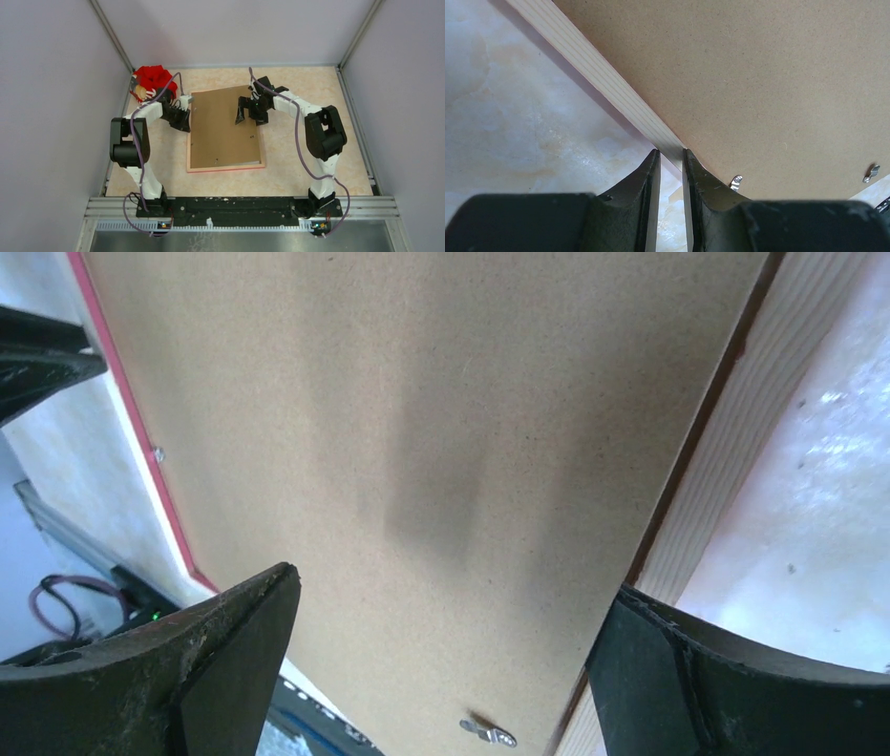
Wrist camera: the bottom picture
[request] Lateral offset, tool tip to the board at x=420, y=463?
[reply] left: 0.5 centimetres
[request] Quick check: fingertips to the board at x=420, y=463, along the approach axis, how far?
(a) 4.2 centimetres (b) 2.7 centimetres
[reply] a
